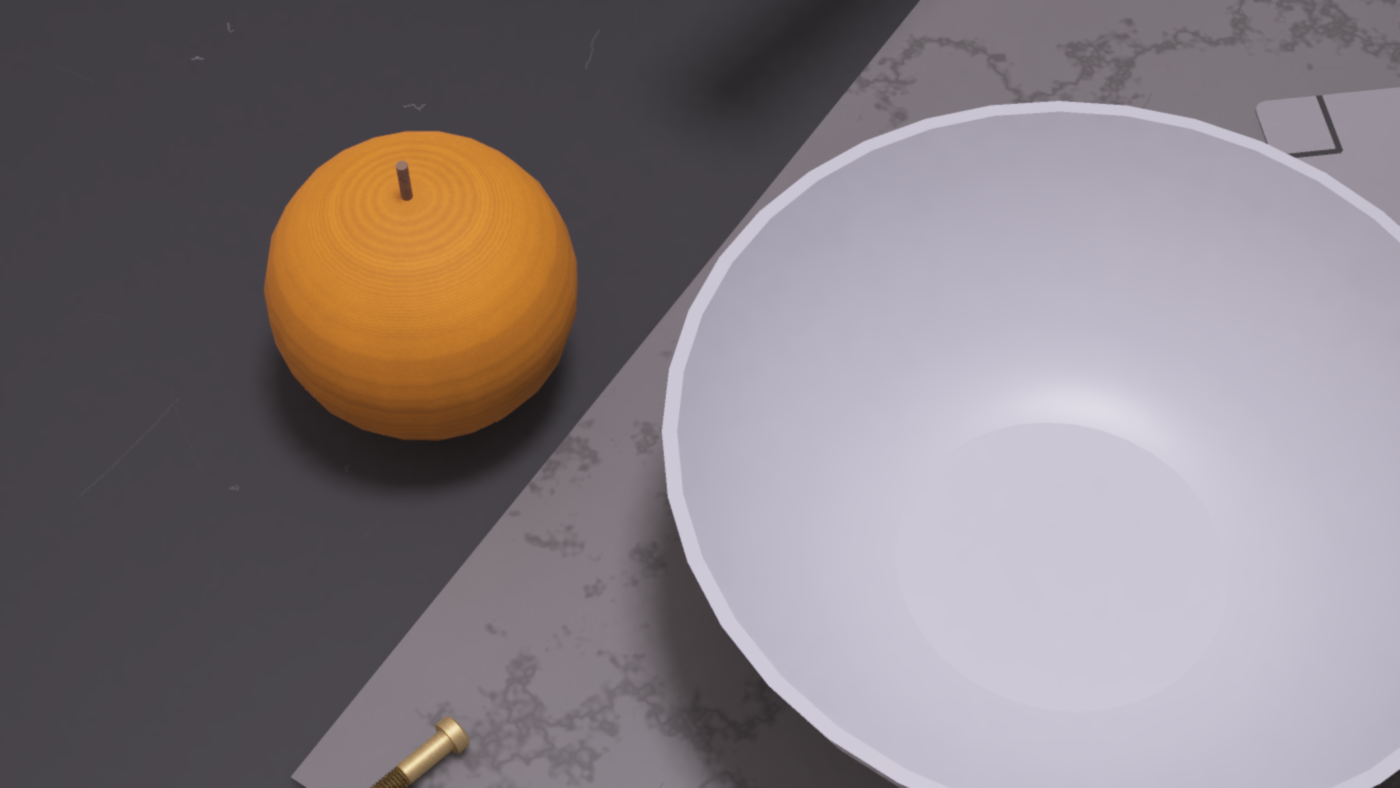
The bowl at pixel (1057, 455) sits 19 inches from the camera.
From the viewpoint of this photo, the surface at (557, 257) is 19 inches away.
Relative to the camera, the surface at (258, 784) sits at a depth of 18 inches.
